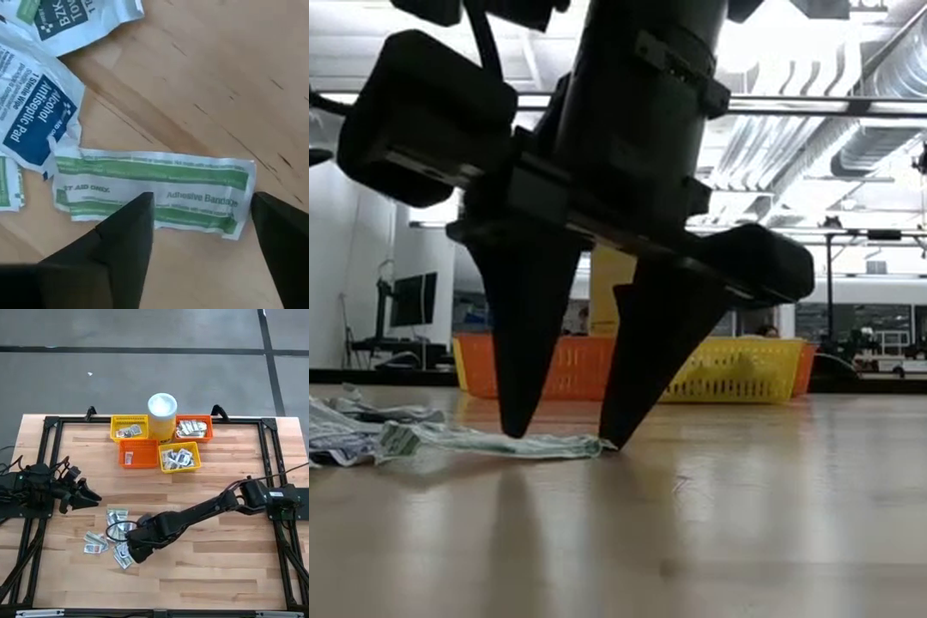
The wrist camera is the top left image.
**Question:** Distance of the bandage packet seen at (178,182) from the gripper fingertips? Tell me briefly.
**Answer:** Something like 0.5 in.

